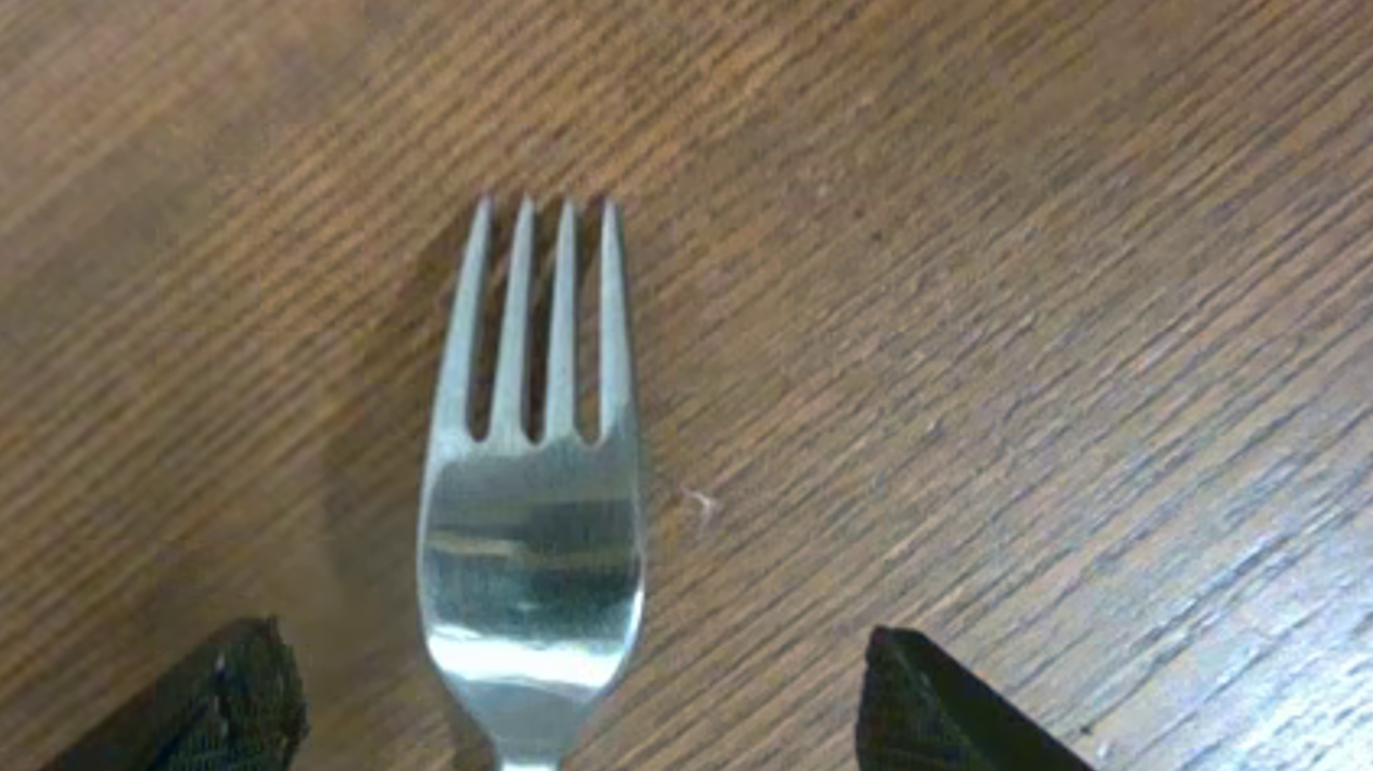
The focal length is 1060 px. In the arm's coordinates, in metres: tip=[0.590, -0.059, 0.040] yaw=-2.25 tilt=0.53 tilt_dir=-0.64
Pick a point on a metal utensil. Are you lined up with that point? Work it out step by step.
Metal utensil: pixel (531, 502)
Going straight down, the gripper lands at: (569, 598)
Error right in the picture: about -0.004 m
Error up in the picture: about 0.012 m
Picture right, in the arm's axes = (cos(yaw), sin(yaw)) = (cos(-2.25), sin(-2.25)) = (-0.628, -0.778)
Picture up, in the arm's axes = (-sin(yaw), cos(yaw)) = (0.778, -0.628)
Move = error right * picture right + error up * picture up = -0.004 * (-0.628, -0.778) + 0.012 * (0.778, -0.628) = (0.012, -0.004) m
New position = tip + move = (0.590, -0.059) + (0.012, -0.004) = (0.602, -0.063) m
Distance to move = sqrt(0.012^2 + (-0.004)^2) = 0.013 m
Lined up (within 0.02 m)? 0.013 < 0.02, so yes
